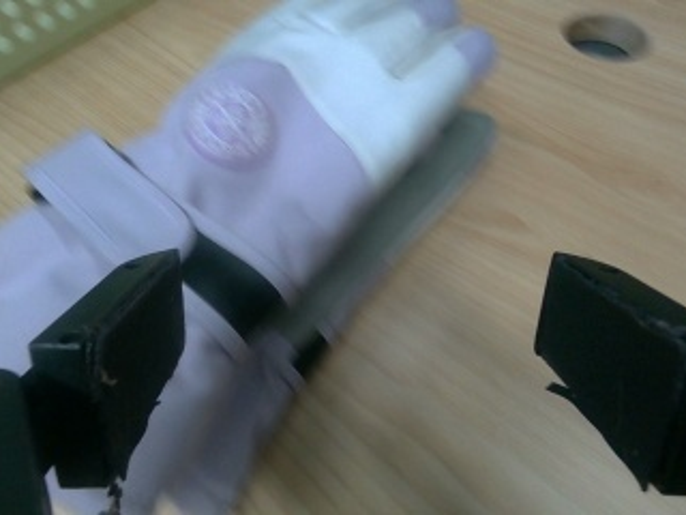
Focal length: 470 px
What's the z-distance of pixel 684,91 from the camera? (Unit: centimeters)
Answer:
I'd say 27 cm.
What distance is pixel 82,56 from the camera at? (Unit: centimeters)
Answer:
Close to 29 cm.
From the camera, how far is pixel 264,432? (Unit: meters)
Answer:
Looks like 0.17 m.
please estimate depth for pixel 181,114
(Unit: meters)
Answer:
Maybe 0.16 m.
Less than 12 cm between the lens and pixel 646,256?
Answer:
no
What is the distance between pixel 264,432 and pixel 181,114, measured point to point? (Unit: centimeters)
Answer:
Around 12 cm.
